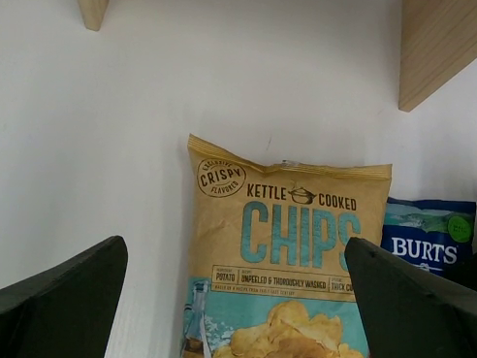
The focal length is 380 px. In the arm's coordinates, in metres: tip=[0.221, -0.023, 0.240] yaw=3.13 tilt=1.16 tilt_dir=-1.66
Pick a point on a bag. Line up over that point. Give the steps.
Bag: pixel (273, 345)
Going straight down, the gripper lands at: (203, 281)
Error right in the image: about 0.059 m
Error up in the image: about -0.050 m
Image right, in the arm's axes = (cos(yaw), sin(yaw)) = (cos(3.13), sin(3.13)) = (-1.000, 0.012)
Image up, in the arm's axes = (-sin(yaw), cos(yaw)) = (-0.012, -1.000)
Move = error right * image right + error up * image up = 0.059 * (-1.000, 0.012) + (-0.050) * (-0.012, -1.000) = (-0.058, 0.051) m
Target = tip + move = (0.221, -0.023) + (-0.058, 0.051) = (0.163, 0.028) m
Distance to move = sqrt((-0.058)^2 + 0.051^2) = 0.077 m
Lined up before moving (within 0.02 m)? 0.077 >= 0.02, so no
